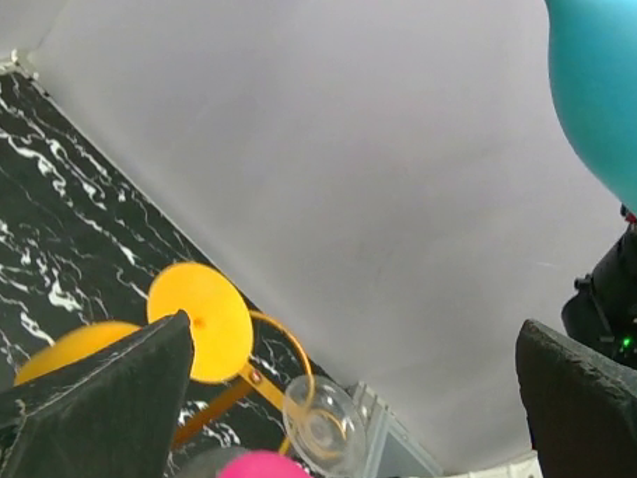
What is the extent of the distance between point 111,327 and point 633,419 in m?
0.363

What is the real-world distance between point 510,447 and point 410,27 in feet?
2.347

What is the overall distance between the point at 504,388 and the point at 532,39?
1.780ft

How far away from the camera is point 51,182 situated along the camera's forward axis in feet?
2.451

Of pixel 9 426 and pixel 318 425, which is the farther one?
pixel 318 425

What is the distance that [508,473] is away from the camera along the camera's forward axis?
61.4 centimetres

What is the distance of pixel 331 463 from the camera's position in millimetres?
327

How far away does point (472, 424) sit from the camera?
36.71 inches

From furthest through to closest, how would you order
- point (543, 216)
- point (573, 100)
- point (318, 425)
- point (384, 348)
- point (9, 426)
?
point (384, 348) → point (543, 216) → point (318, 425) → point (573, 100) → point (9, 426)

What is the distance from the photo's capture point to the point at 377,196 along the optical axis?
2.584ft

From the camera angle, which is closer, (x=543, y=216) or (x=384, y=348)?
(x=543, y=216)

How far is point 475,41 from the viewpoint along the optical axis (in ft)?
2.156

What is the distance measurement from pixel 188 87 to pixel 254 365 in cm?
41.3

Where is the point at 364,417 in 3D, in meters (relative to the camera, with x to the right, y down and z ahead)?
(0.079, 0.300, 0.915)

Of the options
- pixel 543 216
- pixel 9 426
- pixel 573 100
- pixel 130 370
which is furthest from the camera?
pixel 543 216

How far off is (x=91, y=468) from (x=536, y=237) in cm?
73.2

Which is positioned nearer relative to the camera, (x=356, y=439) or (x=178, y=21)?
(x=356, y=439)

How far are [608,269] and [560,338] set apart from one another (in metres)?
0.310

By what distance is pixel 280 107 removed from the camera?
77.5cm

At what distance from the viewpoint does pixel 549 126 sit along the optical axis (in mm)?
672

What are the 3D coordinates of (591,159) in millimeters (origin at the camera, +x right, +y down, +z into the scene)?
(110, -32, 213)

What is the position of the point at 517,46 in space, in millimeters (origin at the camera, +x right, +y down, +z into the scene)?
(237, -229, 644)

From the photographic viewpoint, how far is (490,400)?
89.6cm
